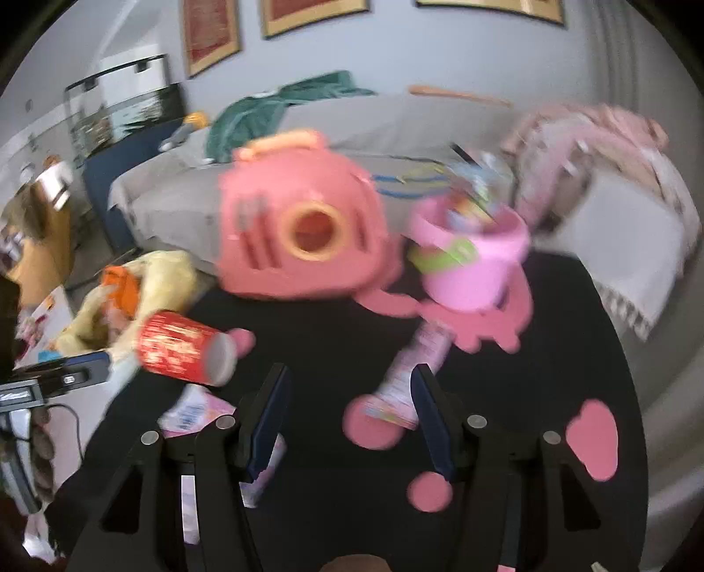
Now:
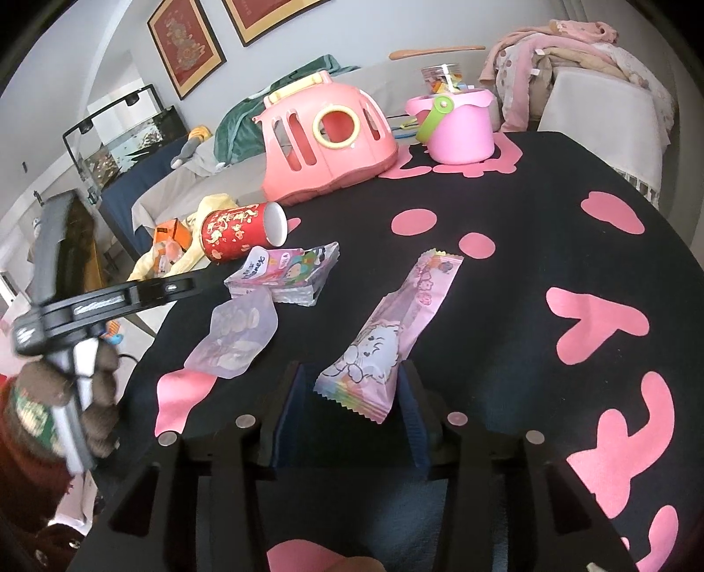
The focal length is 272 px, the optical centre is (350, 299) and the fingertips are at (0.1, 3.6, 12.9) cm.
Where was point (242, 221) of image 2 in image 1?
[180, 355]
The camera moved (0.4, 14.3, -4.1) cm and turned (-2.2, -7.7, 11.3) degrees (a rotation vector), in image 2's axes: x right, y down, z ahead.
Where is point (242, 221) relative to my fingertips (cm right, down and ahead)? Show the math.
Match in image 1: (180, 355)
Lens distortion: too large to triangulate
Depth by eye ≈ 25.4 cm
Right of the camera ≈ -11.0 cm
Down from the camera ≈ -7.9 cm
Offset = (right, down, depth) - fingertips = (-11.0, -7.9, 25.4) - (0.1, 3.6, 12.9) = (-11.1, -11.5, 12.5) cm
Between the fingers? no
